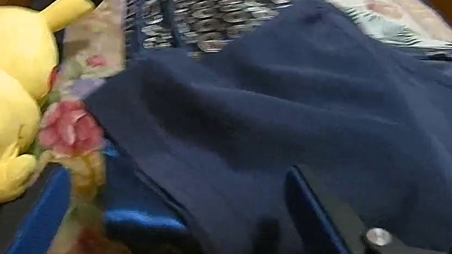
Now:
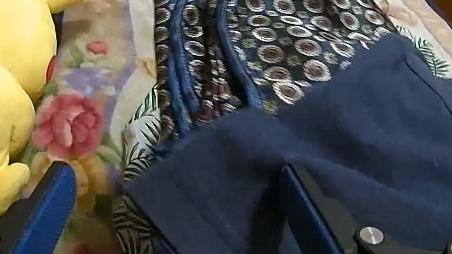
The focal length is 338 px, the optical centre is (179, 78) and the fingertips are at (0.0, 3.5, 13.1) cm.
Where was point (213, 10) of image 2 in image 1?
[165, 2]
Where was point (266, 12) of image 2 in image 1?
out of view
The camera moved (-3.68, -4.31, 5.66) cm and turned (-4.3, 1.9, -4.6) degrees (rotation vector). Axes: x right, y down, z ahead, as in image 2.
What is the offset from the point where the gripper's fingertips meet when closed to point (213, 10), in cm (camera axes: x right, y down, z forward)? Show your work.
Same point in image 1: (165, 2)
Lens distortion: small
Without the rotation = (165, 2) rotated by (4.3, -1.9, 4.6) degrees = (161, -27)
Parallax in x = 161 - 213 = -52 px
Pixels from centre = 161 - 179 = -18 px
Depth = (focal length × move right - pixels from centre × move ahead) / parallax = (338 × (-3.68) - (-18) × 5.66) / (-52) = (-1243.84 - (-101.88)) / (-52) = -1141.96 / (-52) = 22.0 cm
Right of the camera = (x - centre x) × depth / focal length = (213 - 179) × 22.0 / 338 = 2.2 cm
Down from the camera = (y - centre y) × depth / focal length = (10 - 78) × 22.0 / 338 = -4.4 cm
Offset = (right, down, depth) - fingertips = (2.2, -4.4, 22.0) - (0.0, 3.5, 13.1) = (2.2, -7.9, 8.9) cm
Between the fingers? no
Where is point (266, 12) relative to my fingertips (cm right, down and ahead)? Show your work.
Same point in image 1: out of view, so can't triangulate
Estimated depth ≈ 21.9 cm
Right of the camera ≈ 5.9 cm
Down from the camera ≈ -4.5 cm
Offset = (right, down, depth) - fingertips = (5.9, -4.5, 21.9) - (0.0, 3.5, 13.1) = (5.9, -8.0, 8.8) cm
Between the fingers? no
